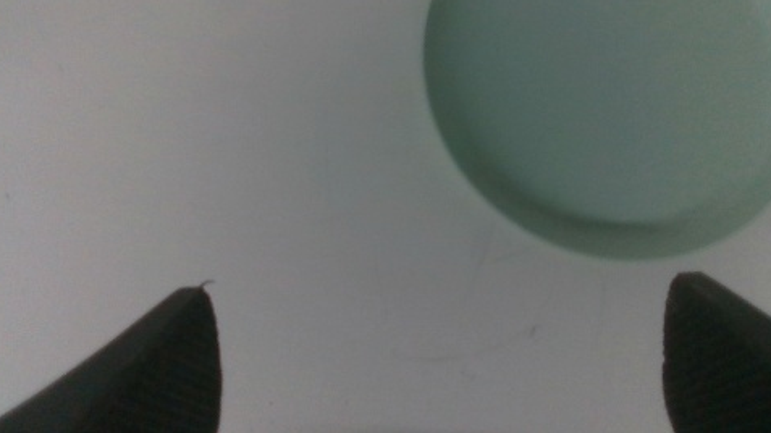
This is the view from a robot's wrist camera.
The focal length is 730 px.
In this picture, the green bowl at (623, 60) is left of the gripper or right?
right
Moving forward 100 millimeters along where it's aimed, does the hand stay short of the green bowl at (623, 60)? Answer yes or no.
Yes.
